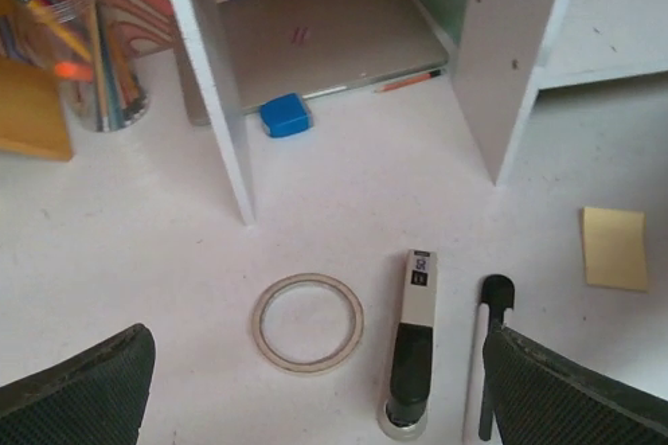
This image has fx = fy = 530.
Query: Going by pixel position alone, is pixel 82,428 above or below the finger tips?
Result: below
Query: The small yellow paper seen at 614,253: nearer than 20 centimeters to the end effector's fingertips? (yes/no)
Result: no
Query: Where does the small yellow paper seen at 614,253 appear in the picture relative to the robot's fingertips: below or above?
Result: above
